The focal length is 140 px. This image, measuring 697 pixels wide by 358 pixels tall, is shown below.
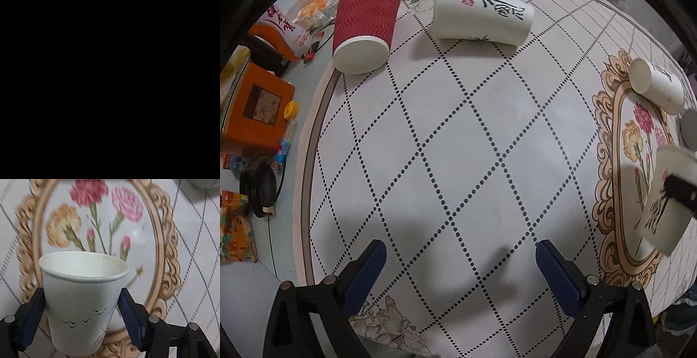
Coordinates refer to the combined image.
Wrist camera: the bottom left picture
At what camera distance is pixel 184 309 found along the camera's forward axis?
176 mm

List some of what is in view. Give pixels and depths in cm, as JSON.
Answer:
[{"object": "white paper cup", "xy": [82, 302], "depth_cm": 8.8}]

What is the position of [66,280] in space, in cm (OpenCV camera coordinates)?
(-2.4, 0.7, 8.0)

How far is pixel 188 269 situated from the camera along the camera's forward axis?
17.3cm

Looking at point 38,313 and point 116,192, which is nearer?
point 38,313

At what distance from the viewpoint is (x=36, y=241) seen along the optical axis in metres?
0.15

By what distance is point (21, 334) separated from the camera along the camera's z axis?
6.0 cm

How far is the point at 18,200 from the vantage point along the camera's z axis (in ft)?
0.46

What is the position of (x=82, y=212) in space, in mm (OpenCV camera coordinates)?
(-30, -63, 151)

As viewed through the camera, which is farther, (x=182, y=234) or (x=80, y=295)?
(x=182, y=234)

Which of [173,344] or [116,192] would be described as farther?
[116,192]

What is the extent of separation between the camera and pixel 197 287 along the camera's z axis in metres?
0.18

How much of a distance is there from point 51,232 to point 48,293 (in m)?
0.08

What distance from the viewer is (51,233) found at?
0.486 feet

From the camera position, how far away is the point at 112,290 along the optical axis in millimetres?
93

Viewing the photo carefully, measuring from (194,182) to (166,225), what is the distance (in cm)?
9.8

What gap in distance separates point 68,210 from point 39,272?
0.257 feet

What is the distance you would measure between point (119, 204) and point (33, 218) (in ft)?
0.34
